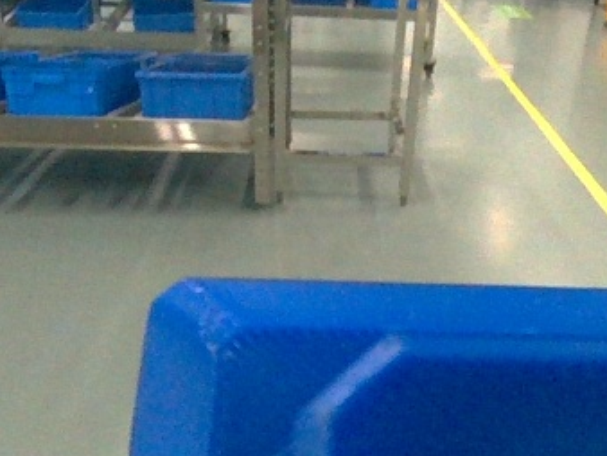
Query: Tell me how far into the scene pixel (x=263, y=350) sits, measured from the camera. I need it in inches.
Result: Maybe 2.6 in.
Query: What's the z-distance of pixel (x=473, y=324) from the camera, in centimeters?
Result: Maybe 6.1 cm.
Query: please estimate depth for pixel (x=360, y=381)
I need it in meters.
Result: Close to 0.053 m.
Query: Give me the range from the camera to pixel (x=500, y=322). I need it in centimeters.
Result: Its depth is about 6.2 cm.
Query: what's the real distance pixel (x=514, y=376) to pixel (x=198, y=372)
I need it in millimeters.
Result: About 30 mm.
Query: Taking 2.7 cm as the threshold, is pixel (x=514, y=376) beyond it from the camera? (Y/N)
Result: Y
